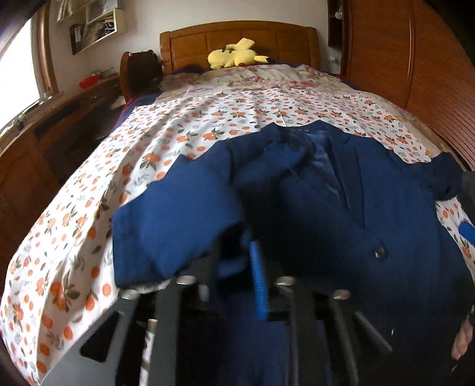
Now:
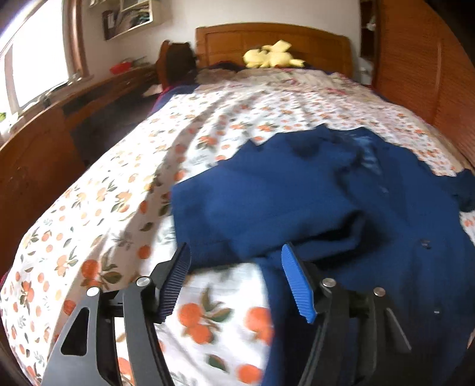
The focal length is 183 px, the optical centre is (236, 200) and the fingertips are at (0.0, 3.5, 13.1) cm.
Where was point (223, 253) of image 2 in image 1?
[149, 273]
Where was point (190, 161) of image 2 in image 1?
[133, 182]
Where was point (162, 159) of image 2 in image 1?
[108, 184]
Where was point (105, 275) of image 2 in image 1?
[68, 293]
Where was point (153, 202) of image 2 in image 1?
[100, 227]
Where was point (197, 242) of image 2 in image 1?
[129, 263]
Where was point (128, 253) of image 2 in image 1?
[83, 274]
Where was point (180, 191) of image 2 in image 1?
[120, 216]
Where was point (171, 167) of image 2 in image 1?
[117, 190]
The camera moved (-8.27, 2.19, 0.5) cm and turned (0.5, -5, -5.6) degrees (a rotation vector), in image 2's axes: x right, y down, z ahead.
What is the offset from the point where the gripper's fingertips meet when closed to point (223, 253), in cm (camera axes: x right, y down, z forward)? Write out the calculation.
Match in image 1: (149, 273)
Lens distortion: too large to triangulate
Depth by eye ≈ 19.5 cm
Right of the camera ≈ -1.4 cm
Down from the camera ≈ 5.8 cm
From the fingertips = (right, down, depth) − fingertips = (-1.4, 5.8, 19.5) − (0.0, 3.5, 13.1) = (-1.4, 2.3, 6.4) cm
Would closing now pinch that exact spot? no
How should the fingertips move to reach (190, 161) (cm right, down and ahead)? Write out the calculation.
Match in image 1: (133, 182)
Lens distortion: too large to triangulate
Depth by eye ≈ 32.7 cm
Right of the camera ≈ -8.6 cm
Down from the camera ≈ -7.2 cm
From the fingertips = (right, down, depth) − fingertips = (-8.6, -7.2, 32.7) − (0.0, 3.5, 13.1) = (-8.6, -10.7, 19.6) cm
Would closing now pinch that exact spot? no
